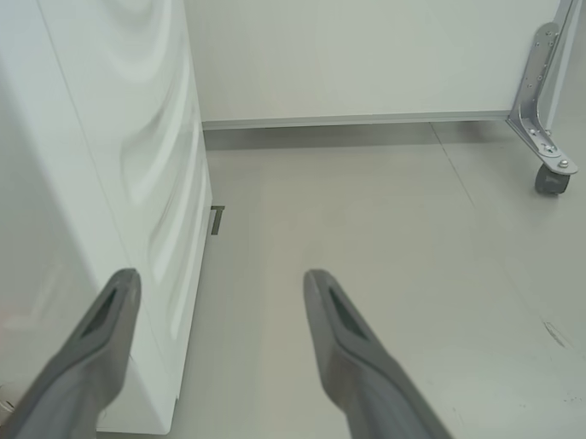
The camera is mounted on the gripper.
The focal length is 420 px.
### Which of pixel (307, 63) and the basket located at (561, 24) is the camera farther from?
no basket in this image

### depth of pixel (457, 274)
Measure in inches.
approx. 24 inches

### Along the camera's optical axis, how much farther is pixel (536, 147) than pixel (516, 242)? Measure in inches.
approx. 4 inches

